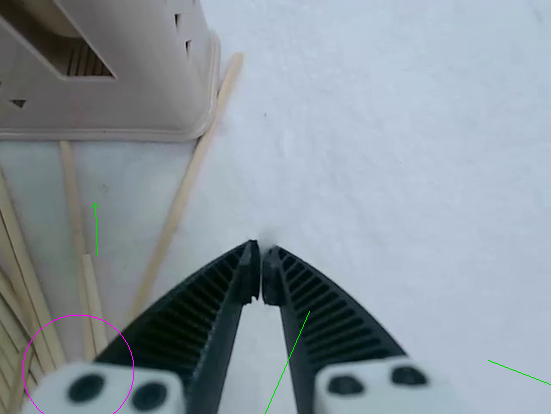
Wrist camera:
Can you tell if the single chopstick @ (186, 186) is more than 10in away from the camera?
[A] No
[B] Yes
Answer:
A
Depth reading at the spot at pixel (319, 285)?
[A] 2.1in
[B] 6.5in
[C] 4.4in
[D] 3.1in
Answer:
C
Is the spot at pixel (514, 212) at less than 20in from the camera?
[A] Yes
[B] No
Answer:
A
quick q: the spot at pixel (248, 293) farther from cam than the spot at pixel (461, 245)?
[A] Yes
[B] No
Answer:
B
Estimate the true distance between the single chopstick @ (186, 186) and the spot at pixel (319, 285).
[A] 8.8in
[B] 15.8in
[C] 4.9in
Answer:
C
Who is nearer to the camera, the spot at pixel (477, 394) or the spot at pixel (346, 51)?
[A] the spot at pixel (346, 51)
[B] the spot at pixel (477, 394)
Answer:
B
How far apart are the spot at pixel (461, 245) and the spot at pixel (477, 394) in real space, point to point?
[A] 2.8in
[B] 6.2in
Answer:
A
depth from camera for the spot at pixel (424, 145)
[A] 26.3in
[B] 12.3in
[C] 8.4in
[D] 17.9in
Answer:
C
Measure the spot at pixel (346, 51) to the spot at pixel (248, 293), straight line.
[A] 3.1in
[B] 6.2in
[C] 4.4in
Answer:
B
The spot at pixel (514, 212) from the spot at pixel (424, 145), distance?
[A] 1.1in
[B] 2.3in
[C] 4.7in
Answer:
B
